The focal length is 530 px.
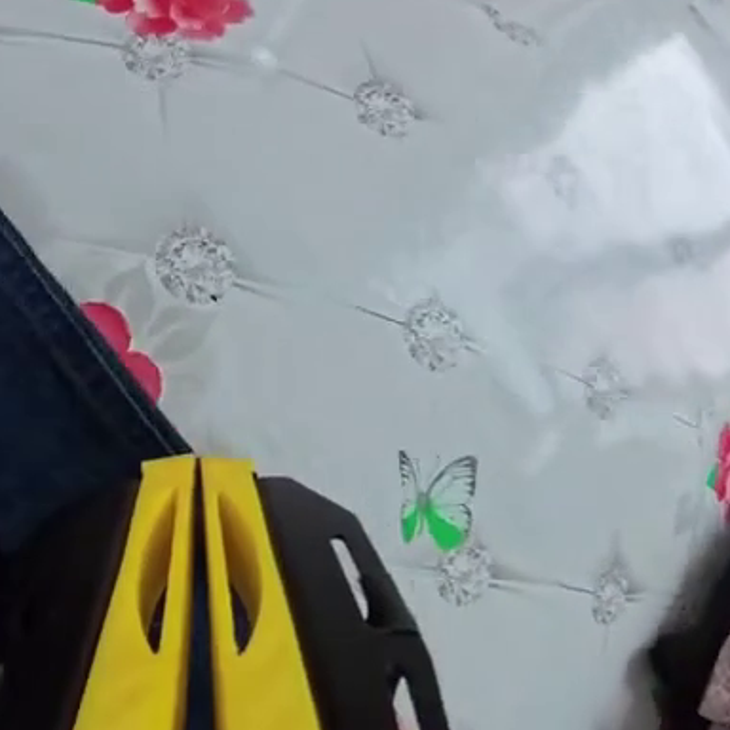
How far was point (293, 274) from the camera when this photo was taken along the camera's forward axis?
0.793ft

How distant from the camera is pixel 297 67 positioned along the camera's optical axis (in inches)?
10.36

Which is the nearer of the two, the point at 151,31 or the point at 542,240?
the point at 151,31

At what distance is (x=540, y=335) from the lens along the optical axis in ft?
0.98

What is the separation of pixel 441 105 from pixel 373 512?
22.3cm

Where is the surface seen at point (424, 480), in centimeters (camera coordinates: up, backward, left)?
(-5.3, -25.5, -3.0)

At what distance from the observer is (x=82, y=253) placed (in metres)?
0.20

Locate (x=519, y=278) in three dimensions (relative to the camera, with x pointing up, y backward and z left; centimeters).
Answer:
(4.8, -29.7, -8.5)

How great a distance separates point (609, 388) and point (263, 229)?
0.22 m

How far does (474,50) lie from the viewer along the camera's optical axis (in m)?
0.32

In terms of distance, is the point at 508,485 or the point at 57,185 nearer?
the point at 57,185

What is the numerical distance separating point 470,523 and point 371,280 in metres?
0.13

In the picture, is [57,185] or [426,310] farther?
[426,310]

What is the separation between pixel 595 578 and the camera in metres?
0.30

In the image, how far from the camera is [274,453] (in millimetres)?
225

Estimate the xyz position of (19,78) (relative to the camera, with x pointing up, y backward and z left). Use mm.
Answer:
(148, -204, 149)

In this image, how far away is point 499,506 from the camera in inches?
10.71

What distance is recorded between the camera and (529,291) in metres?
0.30

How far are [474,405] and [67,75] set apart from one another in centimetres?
25.4

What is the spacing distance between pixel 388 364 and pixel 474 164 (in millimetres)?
129

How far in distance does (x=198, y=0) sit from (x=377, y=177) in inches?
5.29
